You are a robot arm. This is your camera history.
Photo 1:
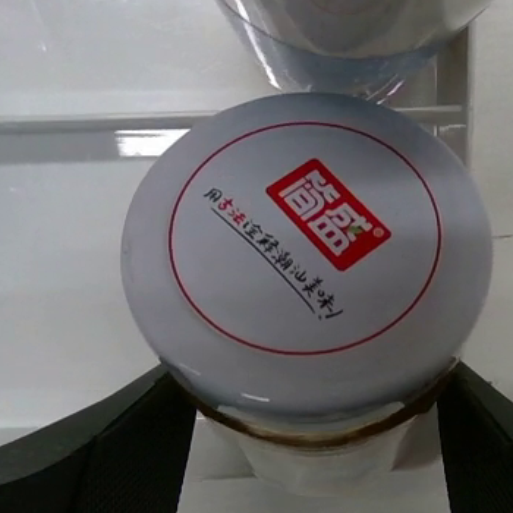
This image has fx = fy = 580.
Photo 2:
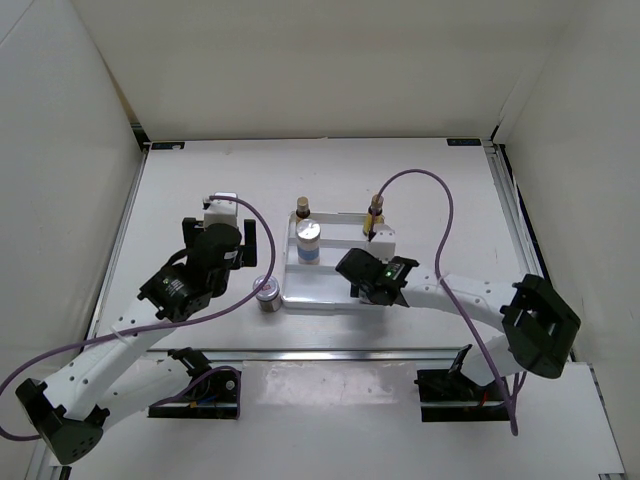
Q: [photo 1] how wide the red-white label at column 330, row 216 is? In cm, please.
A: 1.2
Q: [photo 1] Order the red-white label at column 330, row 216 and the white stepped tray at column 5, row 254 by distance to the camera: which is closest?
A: red-white label
